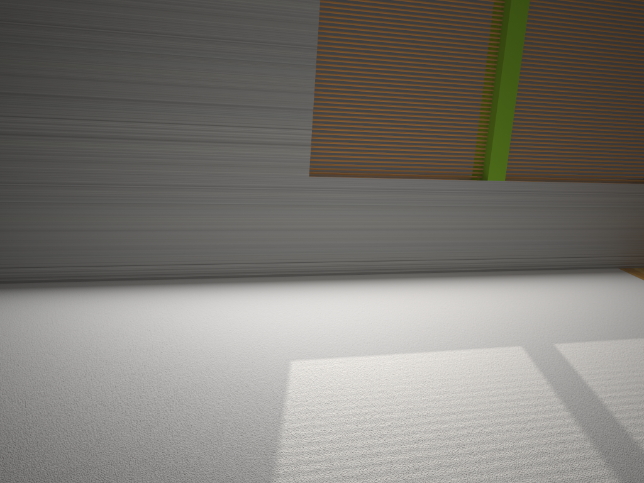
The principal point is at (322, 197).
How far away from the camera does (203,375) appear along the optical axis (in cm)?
239

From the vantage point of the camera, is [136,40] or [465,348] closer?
[465,348]

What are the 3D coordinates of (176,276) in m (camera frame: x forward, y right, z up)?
(3.45, -0.90, -0.49)

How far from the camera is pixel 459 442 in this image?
6.74 ft

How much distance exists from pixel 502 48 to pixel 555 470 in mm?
2639

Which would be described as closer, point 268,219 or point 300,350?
point 300,350

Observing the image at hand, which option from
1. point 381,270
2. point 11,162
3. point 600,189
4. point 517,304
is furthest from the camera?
point 600,189

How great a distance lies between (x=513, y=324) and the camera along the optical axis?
10.3ft

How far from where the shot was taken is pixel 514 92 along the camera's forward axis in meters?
3.75

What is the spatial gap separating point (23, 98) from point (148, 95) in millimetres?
653

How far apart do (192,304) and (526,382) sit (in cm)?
177

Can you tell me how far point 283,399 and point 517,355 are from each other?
1.24 m

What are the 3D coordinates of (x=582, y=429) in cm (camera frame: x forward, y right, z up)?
(218, 102, -91)

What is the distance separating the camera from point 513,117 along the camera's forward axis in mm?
3784

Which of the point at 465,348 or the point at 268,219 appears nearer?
the point at 465,348

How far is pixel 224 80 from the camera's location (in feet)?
10.7

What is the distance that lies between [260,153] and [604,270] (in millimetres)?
2767

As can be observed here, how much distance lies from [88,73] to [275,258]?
61.0 inches

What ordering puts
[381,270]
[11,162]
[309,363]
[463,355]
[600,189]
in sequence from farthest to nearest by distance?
1. [600,189]
2. [381,270]
3. [11,162]
4. [463,355]
5. [309,363]

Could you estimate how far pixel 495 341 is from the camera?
9.53 feet

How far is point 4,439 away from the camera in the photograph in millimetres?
1902

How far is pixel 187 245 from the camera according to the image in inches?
135

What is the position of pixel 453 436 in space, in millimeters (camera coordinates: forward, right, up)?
(2090, 495, -899)
